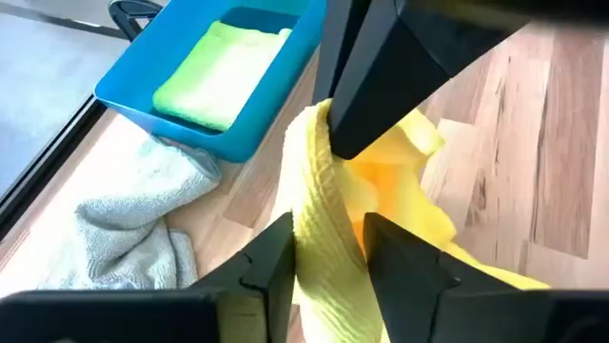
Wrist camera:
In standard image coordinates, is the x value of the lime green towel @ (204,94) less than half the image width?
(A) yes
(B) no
(A) yes
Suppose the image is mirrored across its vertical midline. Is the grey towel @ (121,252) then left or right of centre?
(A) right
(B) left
(A) right
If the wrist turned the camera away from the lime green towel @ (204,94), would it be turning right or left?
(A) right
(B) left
(A) right
